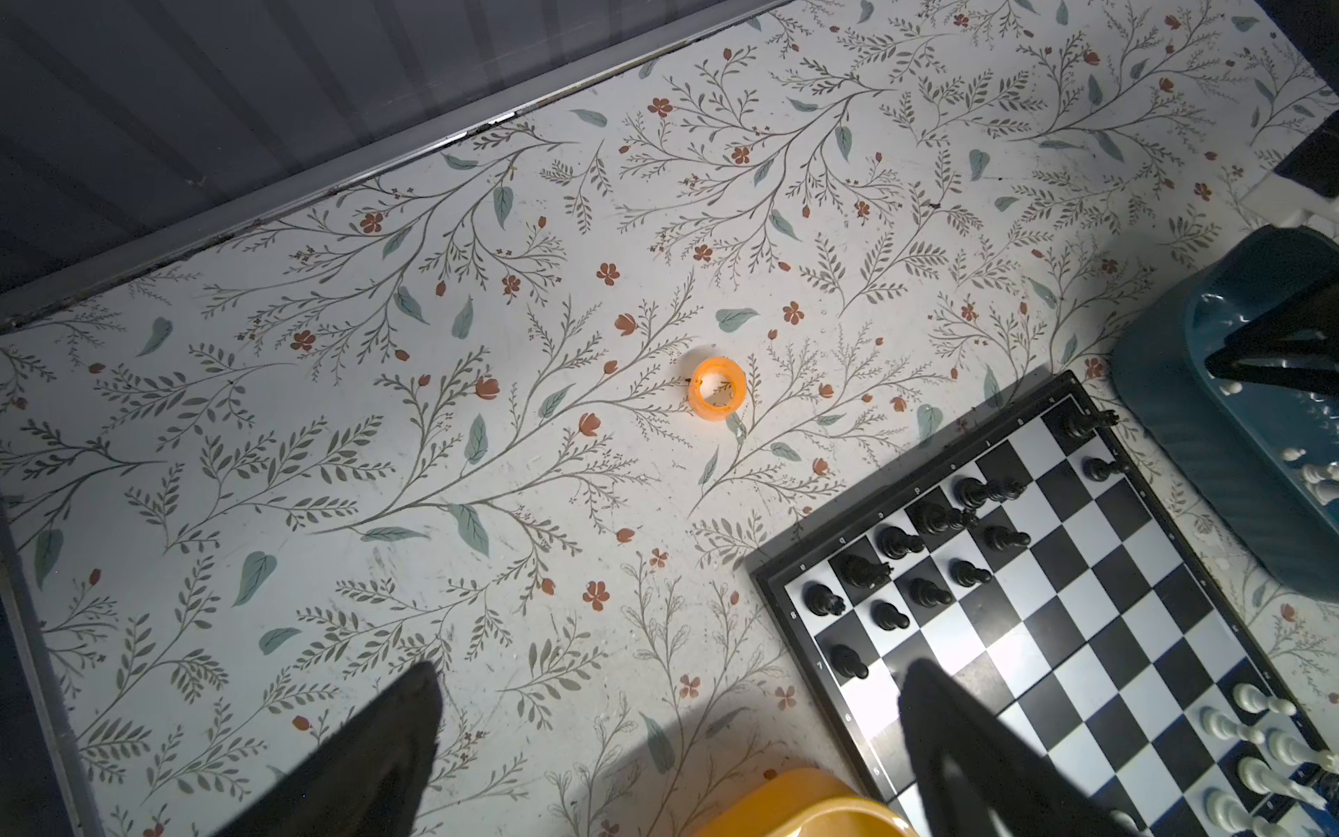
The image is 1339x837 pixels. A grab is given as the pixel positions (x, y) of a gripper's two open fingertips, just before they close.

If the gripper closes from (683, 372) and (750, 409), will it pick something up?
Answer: Yes

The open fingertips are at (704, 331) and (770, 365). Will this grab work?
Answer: No

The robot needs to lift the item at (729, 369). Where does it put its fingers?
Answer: [[681, 367], [751, 416]]

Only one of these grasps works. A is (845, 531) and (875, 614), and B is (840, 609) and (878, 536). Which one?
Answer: A

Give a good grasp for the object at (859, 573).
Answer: [[845, 555], [878, 589]]

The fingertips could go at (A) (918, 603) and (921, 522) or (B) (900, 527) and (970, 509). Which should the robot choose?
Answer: B

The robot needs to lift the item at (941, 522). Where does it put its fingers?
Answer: [[927, 480], [944, 560]]

